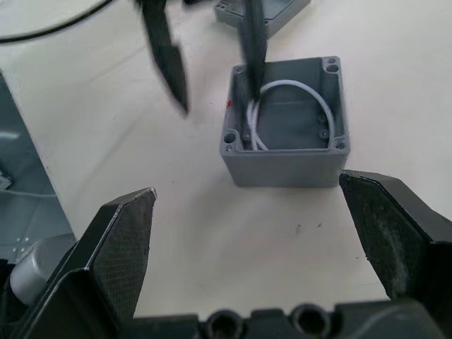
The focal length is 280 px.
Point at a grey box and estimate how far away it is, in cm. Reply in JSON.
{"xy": [316, 169], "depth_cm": 15.6}
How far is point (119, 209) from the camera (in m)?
0.08
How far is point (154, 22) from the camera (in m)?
0.16
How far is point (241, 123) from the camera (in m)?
0.18
